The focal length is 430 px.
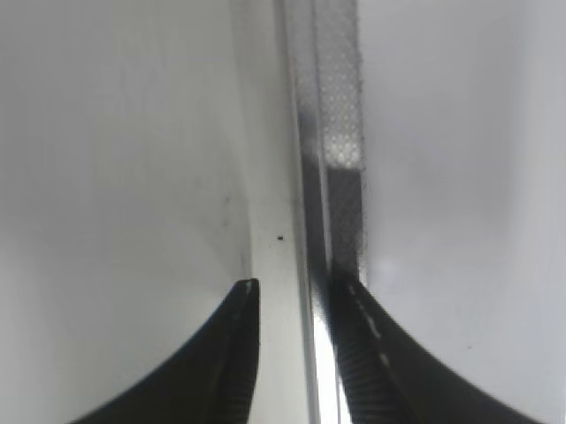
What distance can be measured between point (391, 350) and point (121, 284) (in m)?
0.079

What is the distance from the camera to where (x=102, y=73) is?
10.8 centimetres

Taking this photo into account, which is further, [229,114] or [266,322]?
[266,322]

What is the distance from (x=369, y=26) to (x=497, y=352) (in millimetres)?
98

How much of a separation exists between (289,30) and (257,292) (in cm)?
6.4

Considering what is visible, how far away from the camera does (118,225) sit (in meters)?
0.119

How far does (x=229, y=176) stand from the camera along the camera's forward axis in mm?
113

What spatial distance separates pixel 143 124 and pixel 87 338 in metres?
0.067

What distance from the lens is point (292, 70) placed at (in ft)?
0.344

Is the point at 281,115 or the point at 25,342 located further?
the point at 25,342

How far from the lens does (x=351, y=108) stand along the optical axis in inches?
4.16

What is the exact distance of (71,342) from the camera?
0.129 m

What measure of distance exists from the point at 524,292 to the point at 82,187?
0.406 feet

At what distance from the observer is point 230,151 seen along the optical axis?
0.365 ft

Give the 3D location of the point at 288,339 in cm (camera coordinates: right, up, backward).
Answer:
(0.2, -4.3, -13.3)

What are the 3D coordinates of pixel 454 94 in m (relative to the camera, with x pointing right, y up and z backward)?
(0.042, 0.025, -0.106)

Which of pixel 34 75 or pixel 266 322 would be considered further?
pixel 266 322

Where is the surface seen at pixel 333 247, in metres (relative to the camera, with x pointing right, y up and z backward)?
(0.014, -0.014, -0.117)

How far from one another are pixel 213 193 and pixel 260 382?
0.064 meters

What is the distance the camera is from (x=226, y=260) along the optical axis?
12.1 cm

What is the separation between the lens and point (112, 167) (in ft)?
0.377
